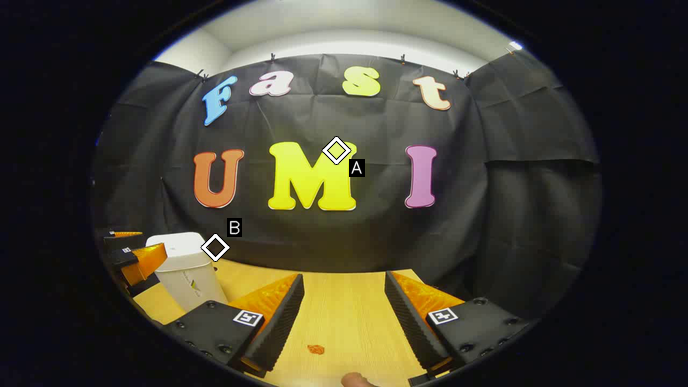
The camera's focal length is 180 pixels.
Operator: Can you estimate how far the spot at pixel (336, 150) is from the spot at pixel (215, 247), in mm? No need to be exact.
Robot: 800 millimetres.
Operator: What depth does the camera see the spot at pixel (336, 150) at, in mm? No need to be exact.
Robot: 682 millimetres.
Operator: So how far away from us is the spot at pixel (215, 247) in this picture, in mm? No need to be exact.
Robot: 662 millimetres.
